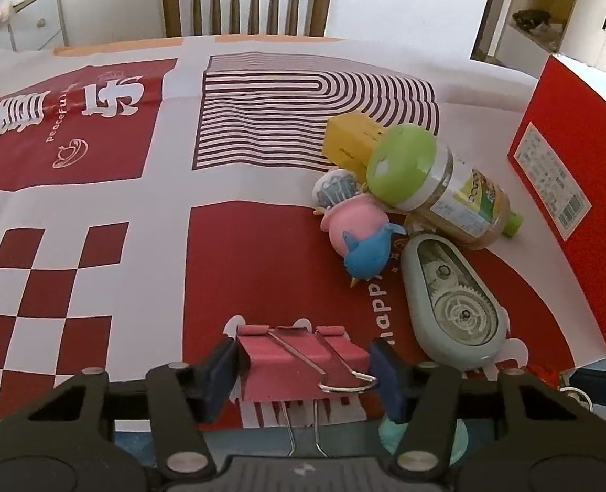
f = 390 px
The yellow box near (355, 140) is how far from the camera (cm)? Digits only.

25.1

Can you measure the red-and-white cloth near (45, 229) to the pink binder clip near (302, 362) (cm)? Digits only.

18.8

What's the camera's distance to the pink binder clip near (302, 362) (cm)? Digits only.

13.2

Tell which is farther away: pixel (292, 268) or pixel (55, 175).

pixel (55, 175)

